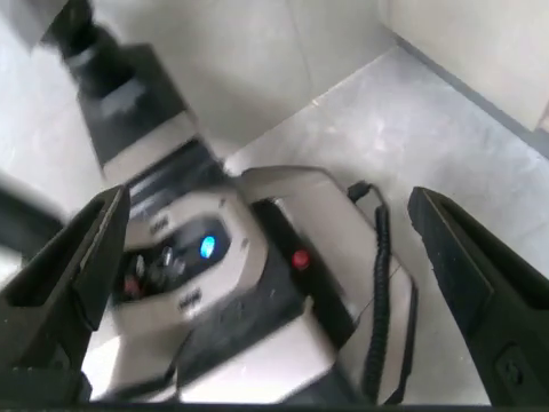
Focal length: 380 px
- Can you estimate how far point 313,136 is from point 430,325, in centimetres?
- 52.5 cm
- Can you estimate how far point 112,383 is from point 415,102, in centimetres?
- 87.9 cm
- Can you estimate how far point 262,387 is from point 366,68, in centimetres?
- 89.4 cm
